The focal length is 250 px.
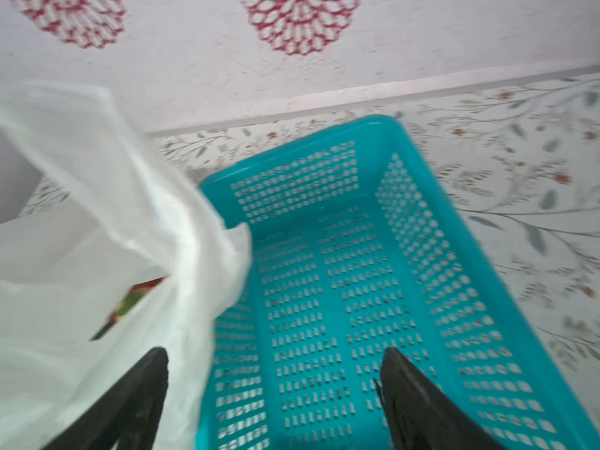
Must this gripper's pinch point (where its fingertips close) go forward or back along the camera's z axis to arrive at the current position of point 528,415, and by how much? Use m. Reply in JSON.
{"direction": "forward", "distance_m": 0.104}

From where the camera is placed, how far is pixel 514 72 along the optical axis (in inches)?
17.20

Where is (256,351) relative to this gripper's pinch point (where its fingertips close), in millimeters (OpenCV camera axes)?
(-44, 99, 217)

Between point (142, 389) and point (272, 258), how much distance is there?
28.9 centimetres

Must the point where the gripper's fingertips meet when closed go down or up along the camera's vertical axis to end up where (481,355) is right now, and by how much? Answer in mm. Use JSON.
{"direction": "down", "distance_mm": 56}

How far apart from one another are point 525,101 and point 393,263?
1.019 ft

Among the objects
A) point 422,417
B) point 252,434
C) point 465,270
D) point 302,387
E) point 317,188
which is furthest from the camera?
point 317,188

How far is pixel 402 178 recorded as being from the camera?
295 mm

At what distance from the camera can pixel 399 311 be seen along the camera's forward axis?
1.014ft

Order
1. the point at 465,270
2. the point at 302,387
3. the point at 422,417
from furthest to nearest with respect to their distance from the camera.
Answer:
1. the point at 302,387
2. the point at 465,270
3. the point at 422,417

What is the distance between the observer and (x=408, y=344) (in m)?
0.295

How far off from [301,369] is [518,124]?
0.433 m

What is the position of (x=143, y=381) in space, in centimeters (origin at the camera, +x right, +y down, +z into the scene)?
(-4.9, 4.5, 7.4)

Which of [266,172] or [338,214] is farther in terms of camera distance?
[338,214]

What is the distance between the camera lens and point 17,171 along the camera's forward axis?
0.579 m

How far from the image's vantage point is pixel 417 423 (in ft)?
0.255

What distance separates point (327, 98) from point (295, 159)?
0.782ft

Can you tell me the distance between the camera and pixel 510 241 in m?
0.323

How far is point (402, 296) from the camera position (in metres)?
0.315

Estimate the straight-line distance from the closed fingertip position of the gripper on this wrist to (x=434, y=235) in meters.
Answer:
0.224

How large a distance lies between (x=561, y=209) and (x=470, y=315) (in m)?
0.205

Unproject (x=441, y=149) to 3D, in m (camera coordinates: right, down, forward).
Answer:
(0.207, -0.105, 0.394)

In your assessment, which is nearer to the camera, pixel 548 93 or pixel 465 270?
pixel 465 270

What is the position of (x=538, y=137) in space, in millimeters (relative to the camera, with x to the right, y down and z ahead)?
(320, -111, 372)

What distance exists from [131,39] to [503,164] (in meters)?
0.613

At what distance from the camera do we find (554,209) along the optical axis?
12.97 inches

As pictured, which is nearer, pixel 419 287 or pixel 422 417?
pixel 422 417
